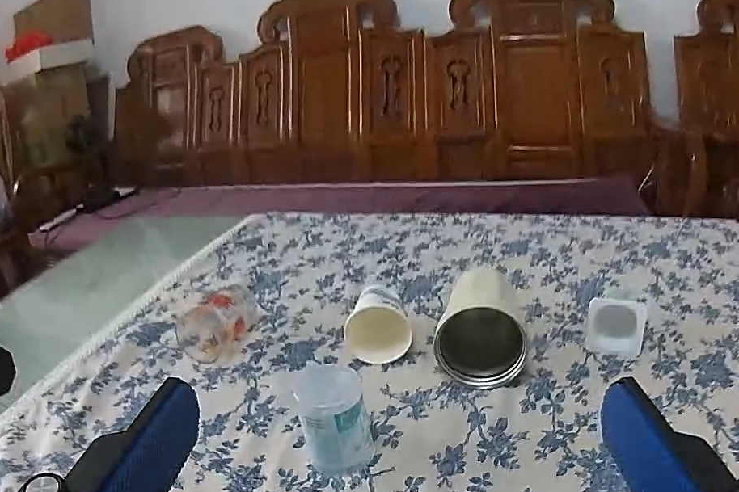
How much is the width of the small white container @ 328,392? Somewhere near 5.2 cm.
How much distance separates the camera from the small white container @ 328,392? It's 37.2 cm away.
